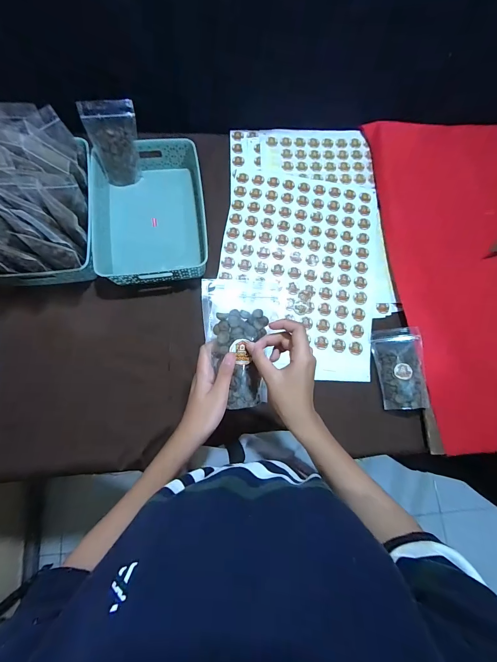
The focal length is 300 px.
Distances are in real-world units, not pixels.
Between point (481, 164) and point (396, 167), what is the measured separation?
0.613ft

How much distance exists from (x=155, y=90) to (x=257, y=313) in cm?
70.7

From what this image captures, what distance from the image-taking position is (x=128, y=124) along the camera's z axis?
0.62 m

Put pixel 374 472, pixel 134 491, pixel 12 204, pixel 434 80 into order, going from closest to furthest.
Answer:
pixel 134 491, pixel 12 204, pixel 434 80, pixel 374 472

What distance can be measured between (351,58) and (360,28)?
4.8cm

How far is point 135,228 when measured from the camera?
69.9 centimetres

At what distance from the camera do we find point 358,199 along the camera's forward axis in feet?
2.44

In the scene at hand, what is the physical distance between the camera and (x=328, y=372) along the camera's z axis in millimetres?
641

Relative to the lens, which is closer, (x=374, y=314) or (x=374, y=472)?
(x=374, y=314)

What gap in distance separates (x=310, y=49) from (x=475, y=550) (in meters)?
1.91

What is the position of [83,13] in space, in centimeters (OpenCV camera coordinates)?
(-32.3, -62.3, 58.8)

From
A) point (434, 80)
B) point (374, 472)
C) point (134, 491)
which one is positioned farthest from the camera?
point (374, 472)

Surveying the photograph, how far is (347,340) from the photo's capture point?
662 millimetres

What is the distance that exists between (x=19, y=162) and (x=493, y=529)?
192.9cm

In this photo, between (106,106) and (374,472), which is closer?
(106,106)

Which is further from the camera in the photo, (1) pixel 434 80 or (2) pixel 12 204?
(1) pixel 434 80

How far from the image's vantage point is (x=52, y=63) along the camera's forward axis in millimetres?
606

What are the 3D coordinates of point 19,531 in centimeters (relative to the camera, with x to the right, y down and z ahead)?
(-80.4, 70.5, 105.1)

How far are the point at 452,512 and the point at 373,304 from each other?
116.3 cm

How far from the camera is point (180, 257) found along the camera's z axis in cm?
69.7

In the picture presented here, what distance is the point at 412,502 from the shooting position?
1.36 metres

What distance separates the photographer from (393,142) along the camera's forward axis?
27.64 inches

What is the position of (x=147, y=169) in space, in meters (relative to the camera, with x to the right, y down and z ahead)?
(-0.242, -0.388, 0.719)
